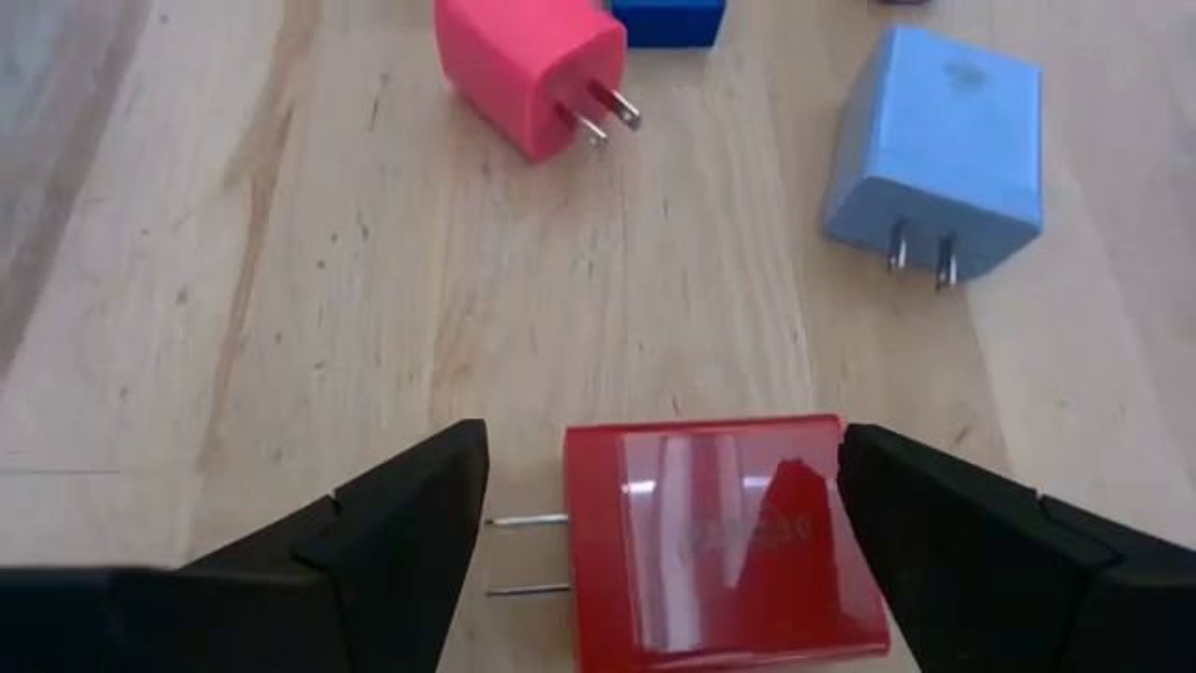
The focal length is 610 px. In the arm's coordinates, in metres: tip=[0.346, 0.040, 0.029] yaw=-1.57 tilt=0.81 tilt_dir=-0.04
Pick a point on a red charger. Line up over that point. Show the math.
Red charger: pixel (726, 535)
Where the gripper would land: (653, 454)
Error right in the image ≈ 0.013 m
Error up in the image ≈ -0.016 m
Image right, in the arm's axes = (cos(yaw), sin(yaw)) = (cos(-1.57), sin(-1.57)) = (0.001, -1.000)
Image up, in the arm's axes = (-sin(yaw), cos(yaw)) = (1.000, 0.001)
Move = error right × image right + error up × image up = 0.013 × (0.001, -1.000) + (-0.016) × (1.000, 0.001) = (-0.016, -0.013) m
Goal = tip + move = (0.346, 0.040) + (-0.016, -0.013) = (0.330, 0.027) m
Distance to move = √((-0.016)² + (-0.013)²) = 0.021 m
Lined up already (within 0.02 m)? 0.021 ≥ 0.02, so no
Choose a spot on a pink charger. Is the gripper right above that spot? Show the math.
Pink charger: pixel (527, 68)
Where the gripper would land: (653, 454)
Error right in the image ≈ -0.029 m
Error up in the image ≈ 0.087 m
Image right, in the arm's axes = (cos(yaw), sin(yaw)) = (cos(-1.57), sin(-1.57)) = (0.001, -1.000)
Image up, in the arm's axes = (-sin(yaw), cos(yaw)) = (1.000, 0.001)
Move = error right × image right + error up × image up = -0.029 × (0.001, -1.000) + 0.087 × (1.000, 0.001) = (0.087, 0.029) m
Goal = tip + move = (0.346, 0.040) + (0.087, 0.029) = (0.433, 0.069) m
Distance to move = √(0.087² + 0.029²) = 0.092 m
Lined up (within 0.02 m)? 0.092 ≥ 0.02, so no
